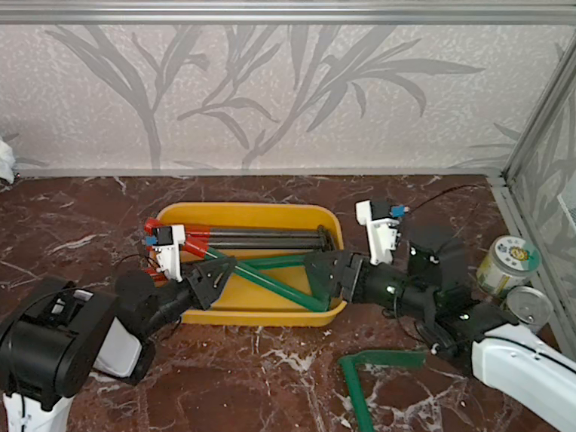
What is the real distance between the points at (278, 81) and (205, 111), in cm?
16.6
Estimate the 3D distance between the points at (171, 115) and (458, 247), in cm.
69.7
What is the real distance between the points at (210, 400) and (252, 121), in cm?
57.7
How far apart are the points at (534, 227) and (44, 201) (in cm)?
105.5
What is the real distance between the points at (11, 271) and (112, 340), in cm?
46.7
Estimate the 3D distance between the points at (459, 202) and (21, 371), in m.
0.969
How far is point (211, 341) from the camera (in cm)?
97.8
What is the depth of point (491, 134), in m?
1.209
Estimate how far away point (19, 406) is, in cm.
58.0
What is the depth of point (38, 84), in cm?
109.9
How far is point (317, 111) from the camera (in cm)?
116.2
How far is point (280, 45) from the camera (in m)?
1.044
